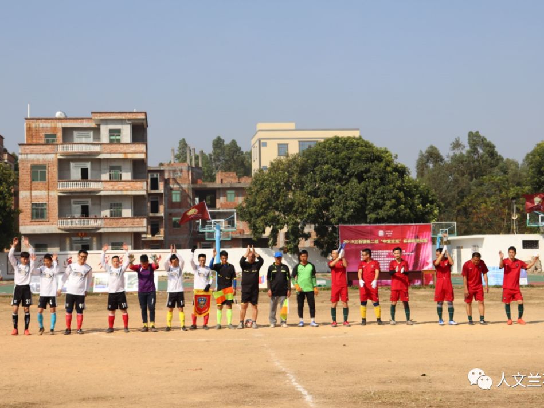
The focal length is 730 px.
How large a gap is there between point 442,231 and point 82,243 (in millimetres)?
32023

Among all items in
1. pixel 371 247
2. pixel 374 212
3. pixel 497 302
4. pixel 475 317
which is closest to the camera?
pixel 475 317

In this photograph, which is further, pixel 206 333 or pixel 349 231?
pixel 349 231

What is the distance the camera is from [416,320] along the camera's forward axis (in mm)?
22460

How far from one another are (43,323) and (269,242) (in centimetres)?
4145

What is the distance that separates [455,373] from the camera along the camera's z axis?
12438 millimetres

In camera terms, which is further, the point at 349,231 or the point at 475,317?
the point at 349,231

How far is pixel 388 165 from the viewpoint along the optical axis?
6093 centimetres

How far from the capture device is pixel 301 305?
21036mm

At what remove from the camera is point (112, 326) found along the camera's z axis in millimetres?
20212

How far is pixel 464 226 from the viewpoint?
77.9 meters

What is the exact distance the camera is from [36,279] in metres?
35.7

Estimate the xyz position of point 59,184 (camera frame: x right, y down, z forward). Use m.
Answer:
(-18.44, -1.67, 63.69)

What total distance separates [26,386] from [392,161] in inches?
2044

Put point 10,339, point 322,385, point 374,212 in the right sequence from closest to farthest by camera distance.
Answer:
point 322,385
point 10,339
point 374,212

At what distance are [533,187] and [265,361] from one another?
56.0 meters

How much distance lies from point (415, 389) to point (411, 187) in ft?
170

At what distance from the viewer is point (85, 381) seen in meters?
12.3

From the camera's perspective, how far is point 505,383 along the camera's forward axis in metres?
11.4

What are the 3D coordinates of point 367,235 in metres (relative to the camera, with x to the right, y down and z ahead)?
(5.06, 1.66, 39.03)

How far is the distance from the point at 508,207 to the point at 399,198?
2309 centimetres

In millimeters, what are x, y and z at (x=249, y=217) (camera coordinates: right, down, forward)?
(-2004, 1178, 64116)

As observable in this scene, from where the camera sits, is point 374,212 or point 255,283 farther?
point 374,212
